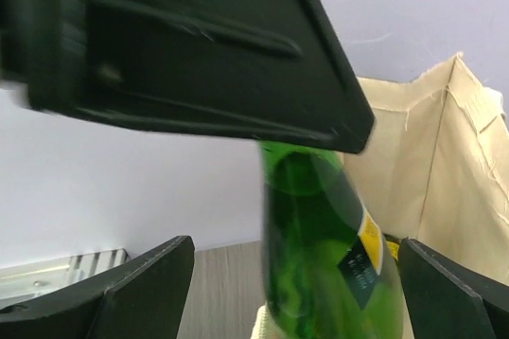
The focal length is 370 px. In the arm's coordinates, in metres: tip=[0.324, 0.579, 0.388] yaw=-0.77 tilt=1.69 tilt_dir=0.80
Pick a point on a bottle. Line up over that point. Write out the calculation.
Bottle: pixel (332, 283)
Going straight down, the gripper lands at: (294, 247)
Offset right in the picture ≈ 0.015 m
Offset up in the picture ≈ -0.013 m
Picture right, in the arm's axes = (cos(yaw), sin(yaw)) = (cos(-0.77), sin(-0.77)) = (0.718, -0.696)
Picture up, in the arm's axes = (-sin(yaw), cos(yaw)) = (0.696, 0.718)
Move = offset right × picture right + offset up × picture up = 0.015 × (0.718, -0.696) + (-0.013) × (0.696, 0.718) = (0.002, -0.020) m
Target = tip + move = (0.324, 0.579) + (0.002, -0.020) = (0.326, 0.559) m
Length of the move = √(0.002² + (-0.020)²) = 0.02010 m
Lined up already (within 0.02 m)? 0.02010 ≥ 0.02, so no
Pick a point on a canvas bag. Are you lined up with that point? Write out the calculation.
Canvas bag: pixel (439, 177)
Going straight down, the gripper lands at: (294, 247)
Offset right in the picture ≈ 0.159 m
Offset up in the picture ≈ 0.252 m
Picture right, in the arm's axes = (cos(yaw), sin(yaw)) = (cos(-0.77), sin(-0.77)) = (0.718, -0.696)
Picture up, in the arm's axes = (-sin(yaw), cos(yaw)) = (0.696, 0.718)
Move = offset right × picture right + offset up × picture up = 0.159 × (0.718, -0.696) + 0.252 × (0.696, 0.718) = (0.290, 0.070) m
Target = tip + move = (0.324, 0.579) + (0.290, 0.070) = (0.614, 0.649) m
Length of the move = √(0.290² + 0.070²) = 0.298 m
Lined up (within 0.02 m)? 0.298 ≥ 0.02, so no
